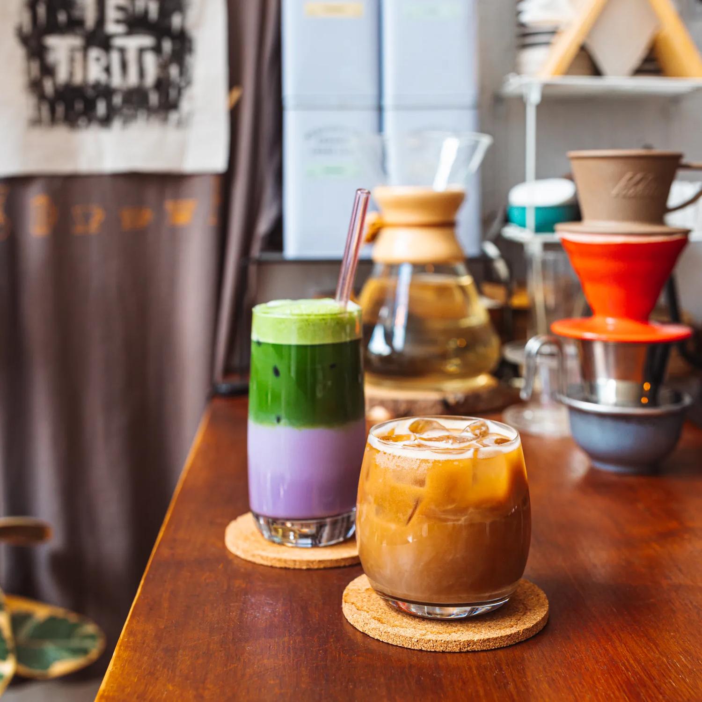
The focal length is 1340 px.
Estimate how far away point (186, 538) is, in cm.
84.5
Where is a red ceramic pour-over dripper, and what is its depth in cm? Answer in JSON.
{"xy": [621, 283], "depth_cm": 96.1}
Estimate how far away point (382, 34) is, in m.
1.419
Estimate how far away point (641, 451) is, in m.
0.958
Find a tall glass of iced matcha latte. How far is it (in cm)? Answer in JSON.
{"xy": [305, 421], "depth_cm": 79.8}
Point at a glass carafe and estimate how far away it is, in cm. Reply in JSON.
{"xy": [424, 297], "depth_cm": 110.4}
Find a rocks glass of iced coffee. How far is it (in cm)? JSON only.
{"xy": [443, 514], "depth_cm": 69.6}
